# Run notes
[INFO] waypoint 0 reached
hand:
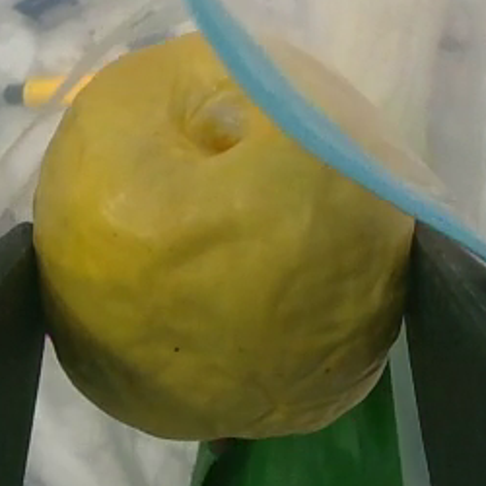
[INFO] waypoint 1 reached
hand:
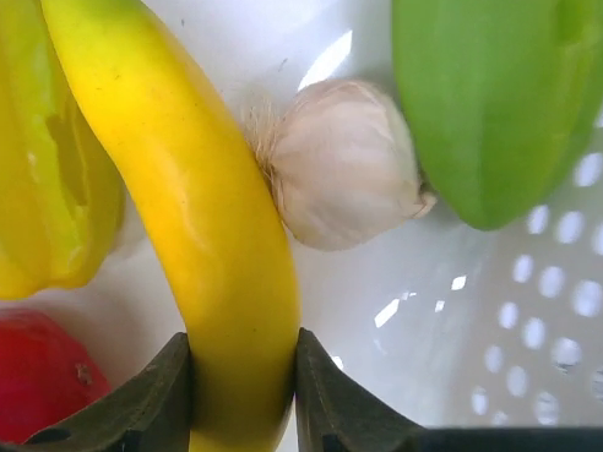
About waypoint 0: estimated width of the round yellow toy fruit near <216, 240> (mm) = 67
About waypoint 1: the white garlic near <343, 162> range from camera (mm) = 117
